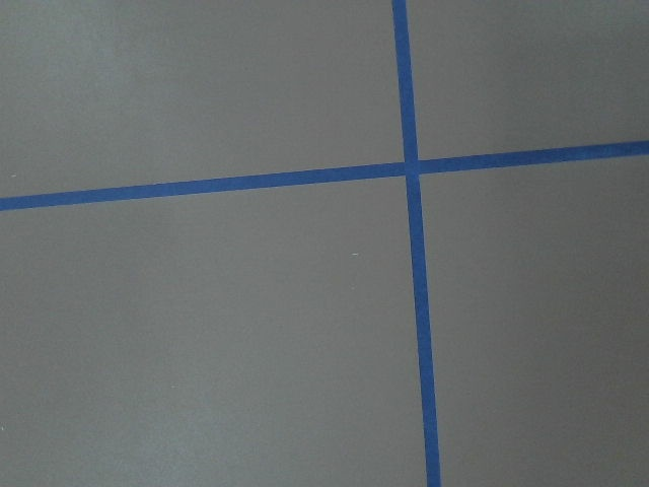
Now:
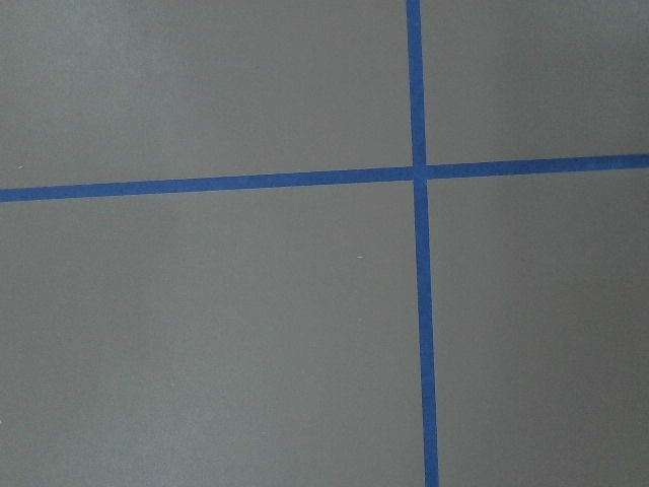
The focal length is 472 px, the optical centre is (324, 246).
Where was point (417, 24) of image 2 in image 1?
[404, 20]
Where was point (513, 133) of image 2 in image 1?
[504, 125]
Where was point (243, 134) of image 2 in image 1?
[235, 135]
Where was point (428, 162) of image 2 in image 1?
[420, 157]
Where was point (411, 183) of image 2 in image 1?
[403, 178]
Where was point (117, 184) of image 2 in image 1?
[111, 189]
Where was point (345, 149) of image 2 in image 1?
[336, 147]
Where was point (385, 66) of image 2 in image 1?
[374, 62]
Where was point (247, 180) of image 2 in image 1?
[240, 181]
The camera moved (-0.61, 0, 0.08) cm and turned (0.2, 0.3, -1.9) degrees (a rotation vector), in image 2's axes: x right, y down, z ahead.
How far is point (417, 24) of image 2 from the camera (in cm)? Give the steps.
Same point in image 1: (404, 20)
Lens distortion: small
With the camera's turn undone = (404, 20) rotated by (-0.2, -0.3, 1.9) degrees = (409, 25)
Shift in x = 409 − 417 = -8 px, too small to triangulate
Depth by eye ≈ 34.1 cm
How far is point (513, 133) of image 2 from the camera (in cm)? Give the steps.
Same point in image 1: (504, 125)
Lens distortion: small
With the camera's turn undone = (504, 125) rotated by (-0.2, -0.3, 1.9) degrees = (505, 133)
Shift in x = 505 − 513 = -8 px, too small to triangulate
Depth by eye ≈ 33.5 cm
